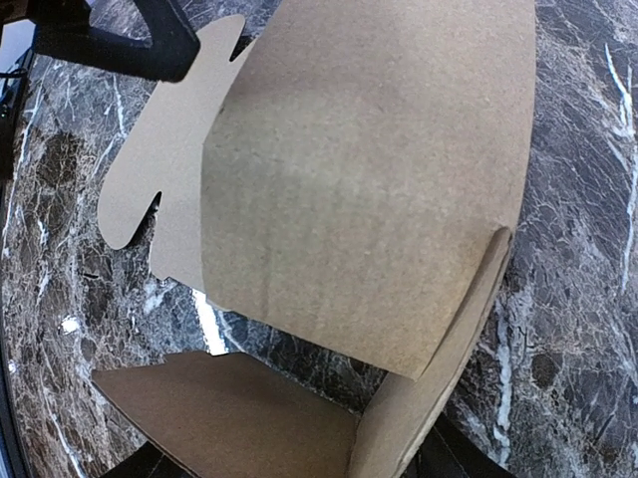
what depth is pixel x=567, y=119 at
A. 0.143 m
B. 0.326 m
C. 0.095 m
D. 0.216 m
A

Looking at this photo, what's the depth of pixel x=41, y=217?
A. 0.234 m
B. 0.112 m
A

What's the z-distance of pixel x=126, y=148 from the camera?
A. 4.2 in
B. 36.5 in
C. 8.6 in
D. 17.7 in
C

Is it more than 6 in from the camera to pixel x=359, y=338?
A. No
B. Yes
A

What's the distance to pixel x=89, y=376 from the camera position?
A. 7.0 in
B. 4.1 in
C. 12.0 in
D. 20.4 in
A

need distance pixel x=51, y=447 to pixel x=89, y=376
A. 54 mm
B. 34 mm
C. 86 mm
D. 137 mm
C

